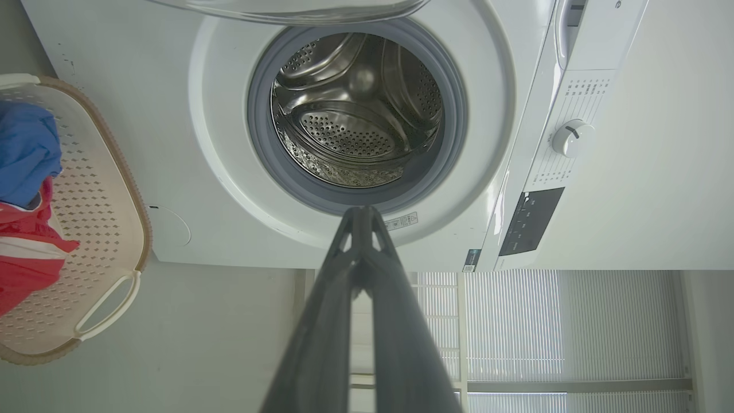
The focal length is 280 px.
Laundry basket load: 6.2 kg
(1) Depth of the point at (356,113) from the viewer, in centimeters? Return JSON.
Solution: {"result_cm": 82.3}
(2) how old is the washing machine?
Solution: Can't tell its age from the photo.
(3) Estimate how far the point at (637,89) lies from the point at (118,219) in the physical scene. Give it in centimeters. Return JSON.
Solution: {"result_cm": 83.7}
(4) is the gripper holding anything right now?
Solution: No, its fingers look closed with nothing held between them.
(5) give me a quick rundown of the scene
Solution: The view is rotated sideways and shows a white front-loading washer with its door open and nothing visible in the metal drum. A light plastic basket with blue and red laundry is at the left edge, and there are window blinds at the lower right. Grey gripper fingers reach in from the bottom.
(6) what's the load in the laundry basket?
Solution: The laundry basket load is 6.2 kg.
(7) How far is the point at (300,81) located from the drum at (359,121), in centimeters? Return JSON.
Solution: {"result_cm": 19.7}
